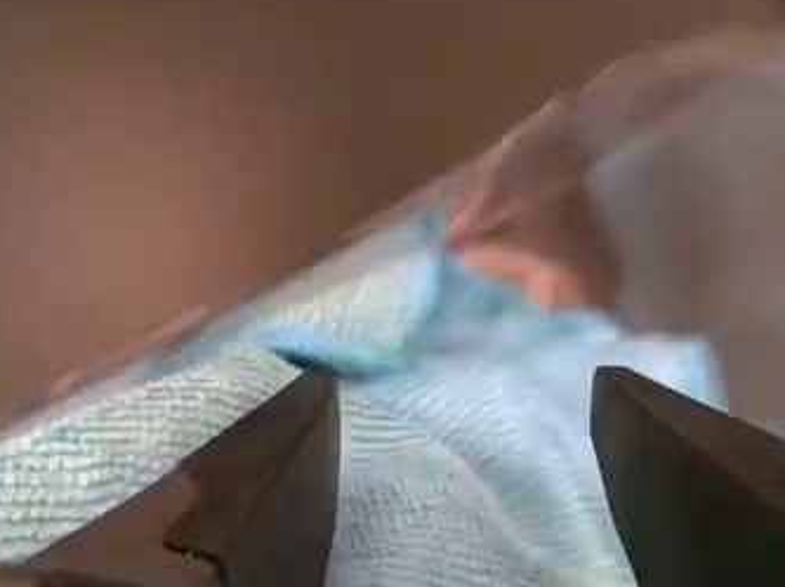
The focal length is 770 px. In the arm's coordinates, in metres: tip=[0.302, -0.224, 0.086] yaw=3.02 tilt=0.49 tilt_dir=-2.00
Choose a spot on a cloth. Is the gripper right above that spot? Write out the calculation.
Cloth: pixel (470, 519)
Going straight down, the gripper lands at: (443, 412)
Offset right in the image ≈ 0.002 m
Offset up in the image ≈ -0.016 m
Image right, in the arm's axes = (cos(yaw), sin(yaw)) = (cos(3.02), sin(3.02)) = (-0.993, 0.121)
Image up, in the arm's axes = (-sin(yaw), cos(yaw)) = (-0.121, -0.993)
Move = offset right * image right + offset up * image up = 0.002 * (-0.993, 0.121) + (-0.016) * (-0.121, -0.993) = (0.000, 0.016) m
New position = tip + move = (0.302, -0.224) + (0.000, 0.016) = (0.302, -0.208) m
Distance to move = sqrt(0.000^2 + 0.016^2) = 0.016 m
Lined up (within 0.02 m)? 0.016 < 0.02, so yes
